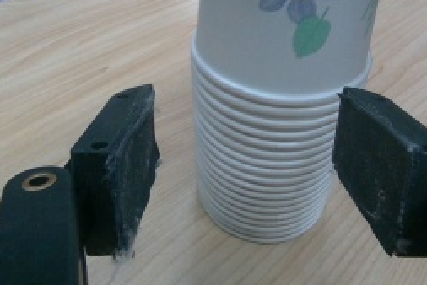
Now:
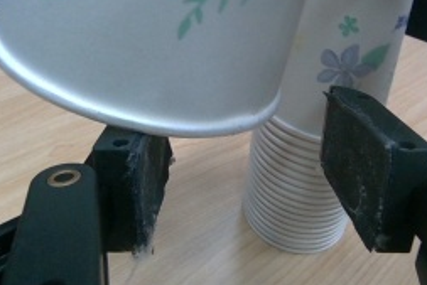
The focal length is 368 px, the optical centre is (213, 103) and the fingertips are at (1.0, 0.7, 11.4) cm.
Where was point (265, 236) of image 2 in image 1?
[224, 225]
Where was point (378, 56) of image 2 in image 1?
out of view
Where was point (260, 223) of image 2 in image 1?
[217, 211]
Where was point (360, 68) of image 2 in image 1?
out of view
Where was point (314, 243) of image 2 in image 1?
[285, 230]
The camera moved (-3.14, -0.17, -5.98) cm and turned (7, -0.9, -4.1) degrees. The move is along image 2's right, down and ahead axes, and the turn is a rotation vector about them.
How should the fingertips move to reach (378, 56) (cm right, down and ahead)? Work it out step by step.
Match in image 1: out of view, so can't triangulate
Depth ~ 16.2 cm
Right of the camera = (x - centre x) * depth / focal length = (378 - 213) * 16.2 / 368 = 7.3 cm
Down from the camera = (y - centre y) * depth / focal length = (56 - 103) * 16.2 / 368 = -2.1 cm
From the fingertips = (right, down, depth) - fingertips = (7.3, -2.1, 16.2) - (1.0, 0.7, 11.4) = (6.3, -2.8, 4.8) cm
Is that point where the fingertips would close? no
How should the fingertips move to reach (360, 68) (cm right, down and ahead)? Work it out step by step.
Match in image 1: out of view, so can't triangulate
Depth ~ 16.3 cm
Right of the camera = (x - centre x) * depth / focal length = (360 - 213) * 16.3 / 368 = 6.5 cm
Down from the camera = (y - centre y) * depth / focal length = (68 - 103) * 16.3 / 368 = -1.6 cm
From the fingertips = (right, down, depth) - fingertips = (6.5, -1.6, 16.3) - (1.0, 0.7, 11.4) = (5.5, -2.3, 4.9) cm
Is that point where the fingertips would close? no
